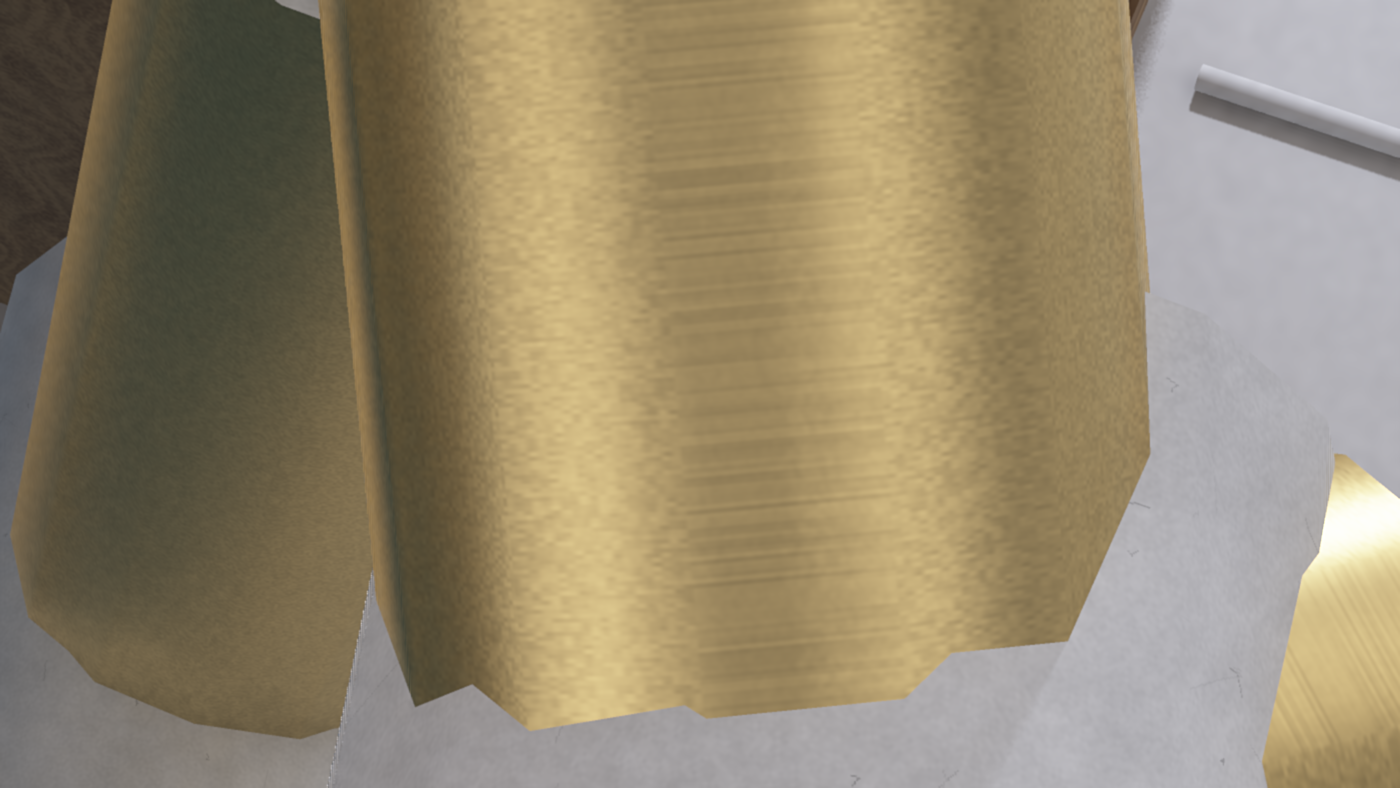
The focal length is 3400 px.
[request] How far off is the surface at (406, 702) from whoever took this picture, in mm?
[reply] 345 mm.
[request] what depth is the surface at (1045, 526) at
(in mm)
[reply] 328 mm.
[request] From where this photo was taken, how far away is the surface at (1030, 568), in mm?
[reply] 328 mm.
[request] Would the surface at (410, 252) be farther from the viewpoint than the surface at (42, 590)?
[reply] No.
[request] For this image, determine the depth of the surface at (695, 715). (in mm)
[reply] 321 mm.
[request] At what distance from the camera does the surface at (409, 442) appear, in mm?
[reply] 338 mm.
